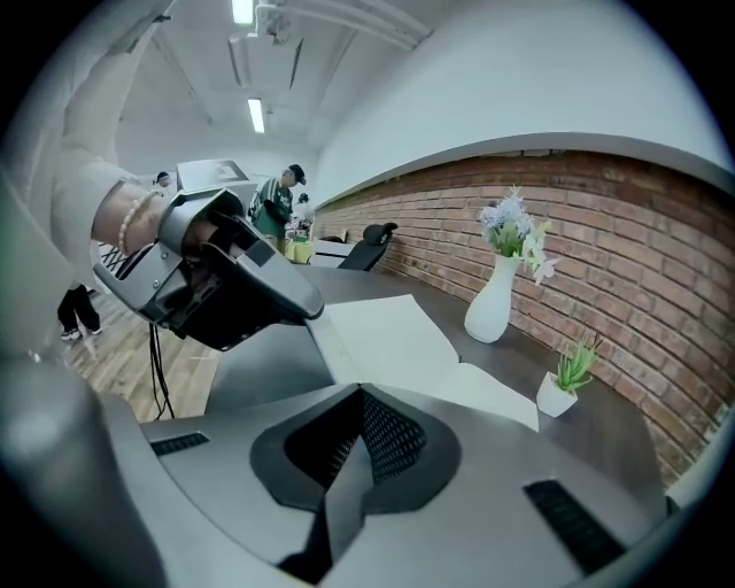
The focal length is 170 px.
For this photo, is point (426, 247) or point (333, 244) closer to the camera? Point (426, 247).
Point (317, 272) is less than 100 centimetres from camera, true? (yes/no) Yes.
closer to camera: point (237, 357) or point (513, 314)? Point (237, 357).
What's the depth to point (395, 247)? ~119.5 centimetres.
does point (472, 208) exceed 30 centimetres in distance from the camera
(yes/no) Yes.
How much is the distance from point (237, 357) to point (317, 272)? ~53.2 centimetres.
Distance from point (426, 247) to point (513, 314)? ~57.2 centimetres.
